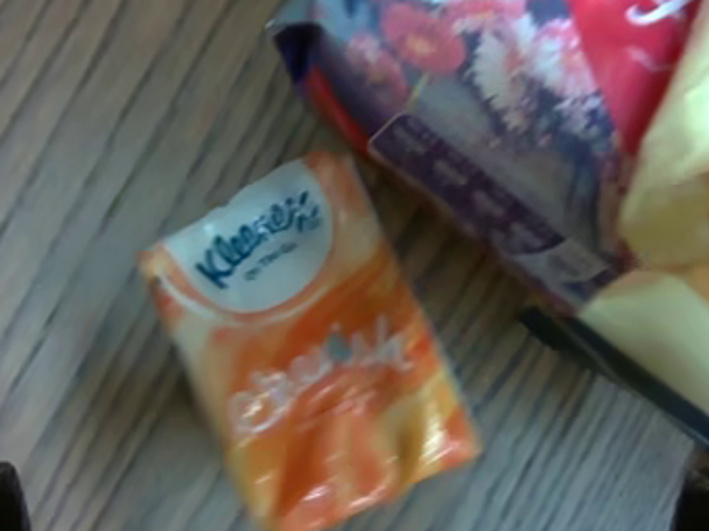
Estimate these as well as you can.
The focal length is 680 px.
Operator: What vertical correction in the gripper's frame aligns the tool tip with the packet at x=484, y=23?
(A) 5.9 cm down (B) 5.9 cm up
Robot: B
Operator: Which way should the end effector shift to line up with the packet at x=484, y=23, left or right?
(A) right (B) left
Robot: A
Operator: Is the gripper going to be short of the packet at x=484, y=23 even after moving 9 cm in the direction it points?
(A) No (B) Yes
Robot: A
